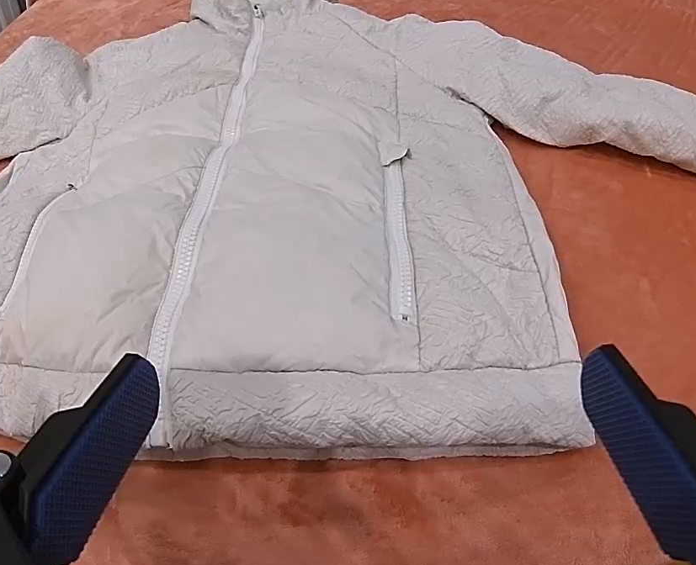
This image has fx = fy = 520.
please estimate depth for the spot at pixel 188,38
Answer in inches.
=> The spot at pixel 188,38 sits about 25.0 in away.
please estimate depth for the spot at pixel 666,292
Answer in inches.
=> The spot at pixel 666,292 sits about 15.0 in away.
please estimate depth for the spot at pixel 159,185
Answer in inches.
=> The spot at pixel 159,185 sits about 16.1 in away.
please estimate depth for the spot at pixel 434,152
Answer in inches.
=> The spot at pixel 434,152 sits about 18.1 in away.
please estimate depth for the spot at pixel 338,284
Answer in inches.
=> The spot at pixel 338,284 sits about 12.7 in away.
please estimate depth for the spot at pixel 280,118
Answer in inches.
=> The spot at pixel 280,118 sits about 18.7 in away.
